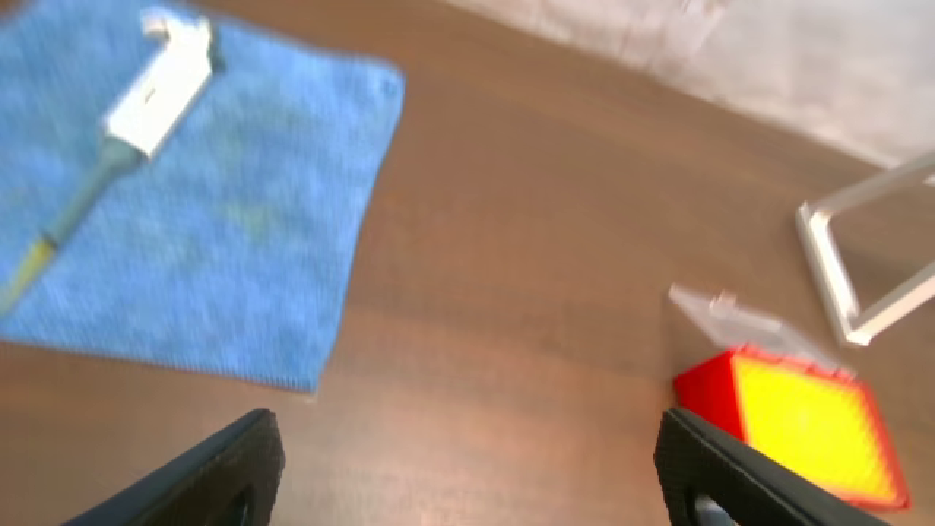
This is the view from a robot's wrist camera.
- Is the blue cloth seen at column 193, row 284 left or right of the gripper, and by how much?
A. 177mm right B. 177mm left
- B.
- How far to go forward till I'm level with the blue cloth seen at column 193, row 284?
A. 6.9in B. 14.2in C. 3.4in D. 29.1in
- A.
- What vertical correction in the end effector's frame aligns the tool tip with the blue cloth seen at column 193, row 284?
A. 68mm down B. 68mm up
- A.
